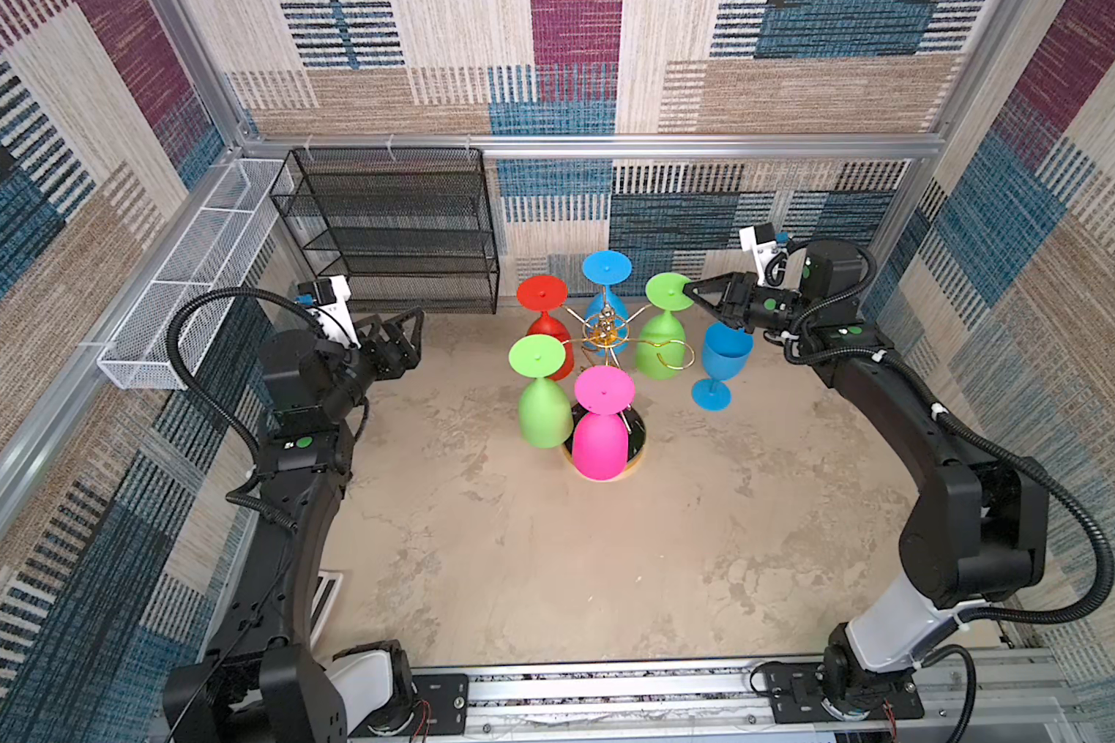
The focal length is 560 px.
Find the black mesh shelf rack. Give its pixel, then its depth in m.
(396, 217), 1.102 m
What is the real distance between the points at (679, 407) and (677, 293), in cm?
30.3
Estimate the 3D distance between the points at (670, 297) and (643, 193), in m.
0.34
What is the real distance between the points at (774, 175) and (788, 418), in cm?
45.6
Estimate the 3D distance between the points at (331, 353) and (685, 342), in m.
0.52
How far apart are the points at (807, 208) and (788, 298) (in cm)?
47.7
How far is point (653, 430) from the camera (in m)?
1.02
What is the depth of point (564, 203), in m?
1.08
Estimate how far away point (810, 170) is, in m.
1.03
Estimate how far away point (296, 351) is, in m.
0.57
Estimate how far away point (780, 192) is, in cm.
107.4
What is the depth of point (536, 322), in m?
0.87
